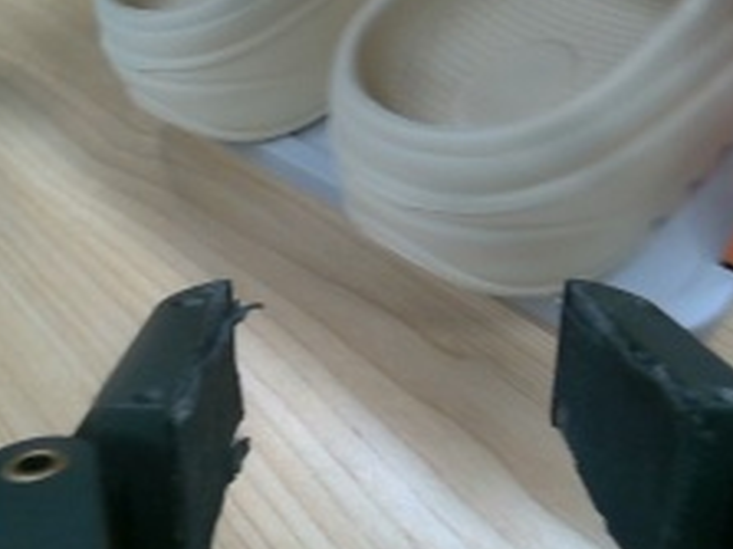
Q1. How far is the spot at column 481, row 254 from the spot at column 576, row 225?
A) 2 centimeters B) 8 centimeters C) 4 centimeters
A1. A)

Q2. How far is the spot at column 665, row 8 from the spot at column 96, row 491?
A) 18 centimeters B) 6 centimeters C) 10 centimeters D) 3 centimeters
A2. A)

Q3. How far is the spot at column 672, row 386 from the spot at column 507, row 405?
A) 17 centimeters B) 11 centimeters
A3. B)

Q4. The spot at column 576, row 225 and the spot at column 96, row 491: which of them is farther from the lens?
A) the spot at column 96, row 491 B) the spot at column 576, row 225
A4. B)

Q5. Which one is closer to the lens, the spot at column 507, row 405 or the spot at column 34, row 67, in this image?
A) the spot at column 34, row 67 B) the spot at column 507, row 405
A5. B)

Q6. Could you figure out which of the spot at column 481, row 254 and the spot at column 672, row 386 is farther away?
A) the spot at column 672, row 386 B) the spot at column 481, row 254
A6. B)

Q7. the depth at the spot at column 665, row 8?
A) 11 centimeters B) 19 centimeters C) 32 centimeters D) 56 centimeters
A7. B)

